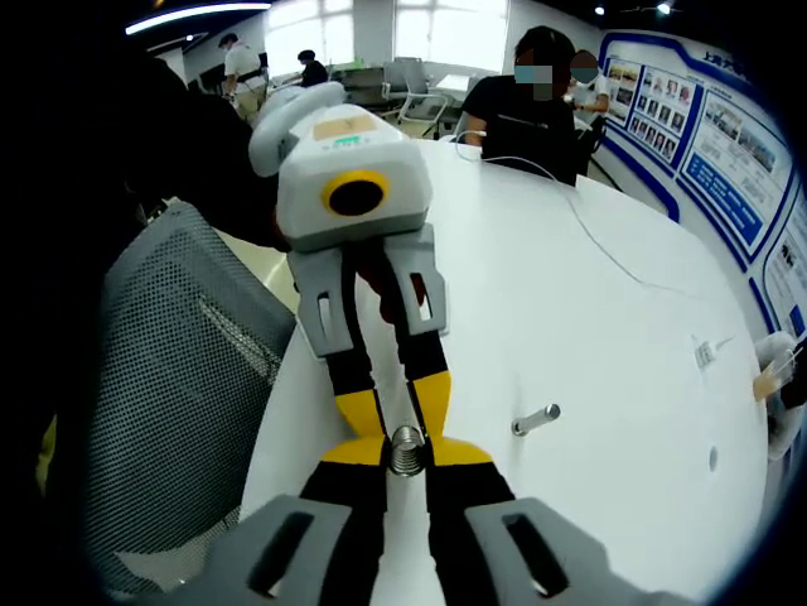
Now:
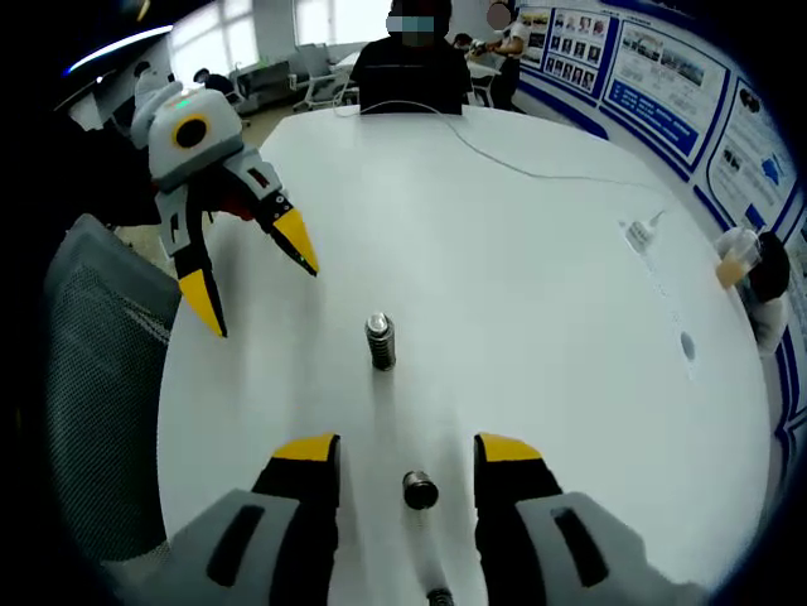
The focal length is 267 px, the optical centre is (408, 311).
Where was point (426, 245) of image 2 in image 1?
[556, 348]
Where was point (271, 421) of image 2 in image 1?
[401, 495]
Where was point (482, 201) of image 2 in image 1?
[599, 305]
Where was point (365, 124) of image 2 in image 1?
[486, 175]
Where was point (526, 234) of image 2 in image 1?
[627, 348]
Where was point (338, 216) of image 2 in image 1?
[479, 292]
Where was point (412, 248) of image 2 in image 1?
[545, 349]
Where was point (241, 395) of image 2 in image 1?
hidden
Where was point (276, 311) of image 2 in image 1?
hidden
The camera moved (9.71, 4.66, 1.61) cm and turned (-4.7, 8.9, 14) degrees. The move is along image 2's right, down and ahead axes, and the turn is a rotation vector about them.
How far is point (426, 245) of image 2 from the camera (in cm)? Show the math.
Same point in image 1: (556, 348)
Lens distortion: too large to triangulate
Depth by eye ≈ 24.5 cm
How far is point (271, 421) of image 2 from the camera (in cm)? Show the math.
Same point in image 1: (401, 495)
Lens distortion: too large to triangulate
Depth by eye ≈ 16.0 cm
